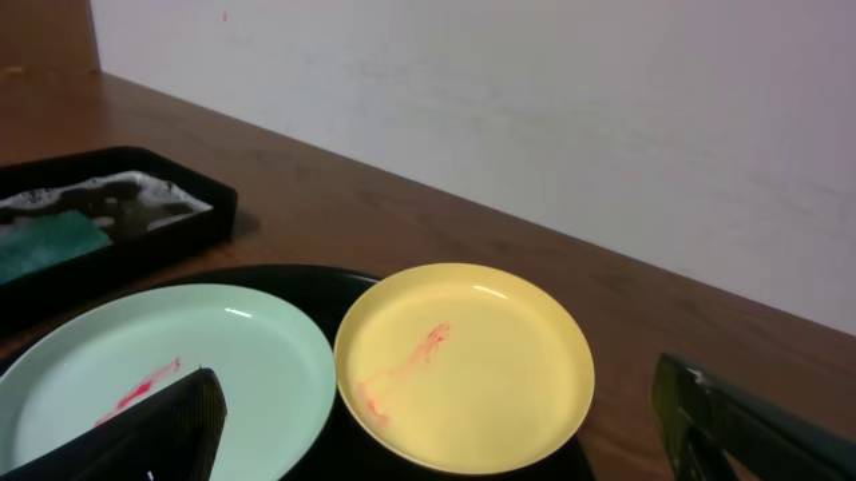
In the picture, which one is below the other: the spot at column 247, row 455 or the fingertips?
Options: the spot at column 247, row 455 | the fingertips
the spot at column 247, row 455
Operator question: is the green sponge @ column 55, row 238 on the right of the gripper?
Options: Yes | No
No
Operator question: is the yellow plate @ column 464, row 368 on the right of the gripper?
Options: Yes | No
Yes
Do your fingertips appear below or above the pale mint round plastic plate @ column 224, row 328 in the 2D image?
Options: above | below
below
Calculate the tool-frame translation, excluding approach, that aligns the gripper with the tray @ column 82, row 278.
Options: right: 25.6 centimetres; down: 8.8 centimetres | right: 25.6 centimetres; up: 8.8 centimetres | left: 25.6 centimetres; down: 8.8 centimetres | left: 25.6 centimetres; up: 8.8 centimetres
left: 25.6 centimetres; down: 8.8 centimetres
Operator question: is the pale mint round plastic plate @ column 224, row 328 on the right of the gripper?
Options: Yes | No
No
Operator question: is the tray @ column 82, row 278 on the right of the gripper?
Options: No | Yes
No
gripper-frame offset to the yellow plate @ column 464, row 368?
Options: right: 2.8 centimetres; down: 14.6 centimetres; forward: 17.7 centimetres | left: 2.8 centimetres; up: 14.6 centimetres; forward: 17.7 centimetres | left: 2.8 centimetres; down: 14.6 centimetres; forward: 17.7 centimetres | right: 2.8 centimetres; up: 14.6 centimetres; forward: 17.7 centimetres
right: 2.8 centimetres; down: 14.6 centimetres; forward: 17.7 centimetres
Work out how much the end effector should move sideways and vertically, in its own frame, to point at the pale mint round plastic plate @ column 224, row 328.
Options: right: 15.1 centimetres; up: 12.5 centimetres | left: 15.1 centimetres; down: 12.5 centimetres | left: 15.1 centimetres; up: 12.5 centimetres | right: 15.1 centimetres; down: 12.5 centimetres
left: 15.1 centimetres; down: 12.5 centimetres
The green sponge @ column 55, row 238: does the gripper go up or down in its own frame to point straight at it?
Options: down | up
down
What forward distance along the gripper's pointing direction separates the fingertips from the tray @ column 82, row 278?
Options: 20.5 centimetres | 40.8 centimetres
20.5 centimetres
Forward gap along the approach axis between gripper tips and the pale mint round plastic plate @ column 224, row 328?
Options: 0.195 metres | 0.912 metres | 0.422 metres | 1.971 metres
0.195 metres
